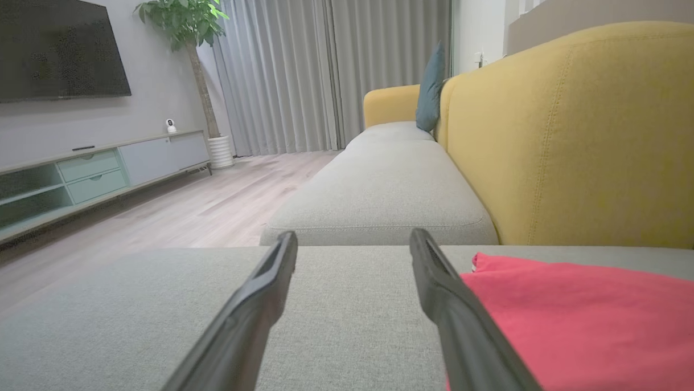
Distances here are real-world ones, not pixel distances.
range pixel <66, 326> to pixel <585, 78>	801mm.
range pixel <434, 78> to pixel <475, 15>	924mm.
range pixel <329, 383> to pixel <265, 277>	182mm.
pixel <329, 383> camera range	216mm.
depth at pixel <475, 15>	2171mm.
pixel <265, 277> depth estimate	86mm.
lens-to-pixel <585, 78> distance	420mm.
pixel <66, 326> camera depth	335mm.
